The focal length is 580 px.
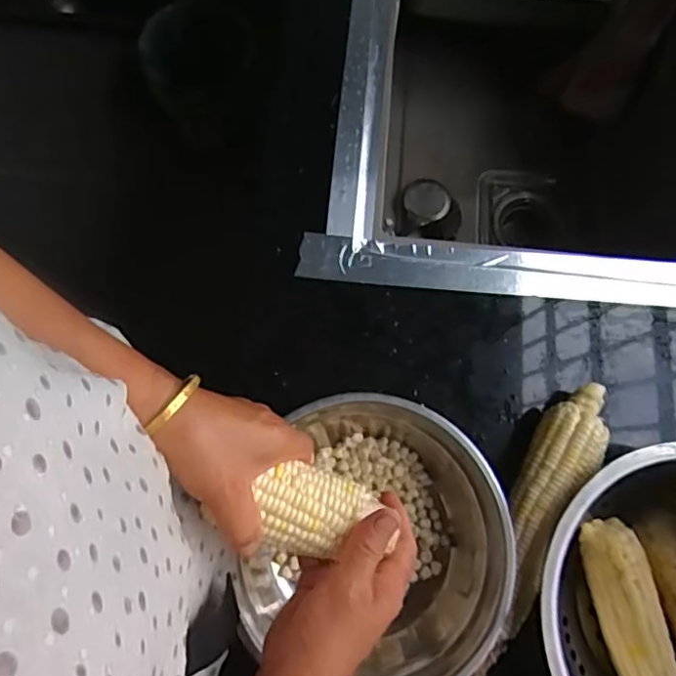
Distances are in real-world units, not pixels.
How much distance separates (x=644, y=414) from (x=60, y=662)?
1.789 ft

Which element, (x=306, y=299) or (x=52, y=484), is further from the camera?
(x=306, y=299)

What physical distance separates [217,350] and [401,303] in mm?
188

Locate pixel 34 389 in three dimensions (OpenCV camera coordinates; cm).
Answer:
(-10.8, 1.8, 20.1)

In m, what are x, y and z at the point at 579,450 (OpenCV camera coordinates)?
(0.203, 0.092, 0.513)

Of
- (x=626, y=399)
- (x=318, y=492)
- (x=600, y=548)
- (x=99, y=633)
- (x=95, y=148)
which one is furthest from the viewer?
(x=95, y=148)

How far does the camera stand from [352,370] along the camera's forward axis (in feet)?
1.845

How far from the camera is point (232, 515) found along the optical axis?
1.150 feet

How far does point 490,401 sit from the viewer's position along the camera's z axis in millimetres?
566

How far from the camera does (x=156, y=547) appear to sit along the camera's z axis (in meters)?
0.266

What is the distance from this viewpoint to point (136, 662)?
21.6 cm

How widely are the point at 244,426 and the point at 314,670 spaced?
0.473ft

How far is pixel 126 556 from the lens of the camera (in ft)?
0.759

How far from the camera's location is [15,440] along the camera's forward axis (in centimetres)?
18.3

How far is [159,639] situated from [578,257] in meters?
0.528

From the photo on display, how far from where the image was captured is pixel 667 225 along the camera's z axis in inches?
29.92

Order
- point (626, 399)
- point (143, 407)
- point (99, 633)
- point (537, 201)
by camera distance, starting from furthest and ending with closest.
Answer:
point (537, 201) → point (626, 399) → point (143, 407) → point (99, 633)

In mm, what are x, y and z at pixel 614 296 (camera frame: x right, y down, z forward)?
(281, -46, 603)

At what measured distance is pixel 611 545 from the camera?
51.2 cm

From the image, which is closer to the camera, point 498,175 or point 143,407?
point 143,407

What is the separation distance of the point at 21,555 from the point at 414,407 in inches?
14.05

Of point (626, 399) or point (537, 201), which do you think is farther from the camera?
point (537, 201)

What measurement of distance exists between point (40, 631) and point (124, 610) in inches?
1.98
